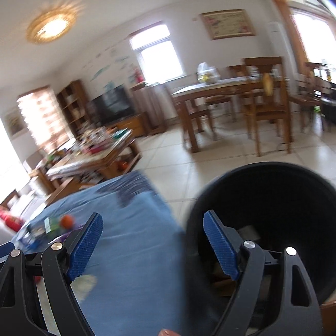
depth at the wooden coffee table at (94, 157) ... 1.72 metres
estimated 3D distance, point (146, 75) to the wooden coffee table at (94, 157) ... 2.34 metres
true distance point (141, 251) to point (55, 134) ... 4.43 metres
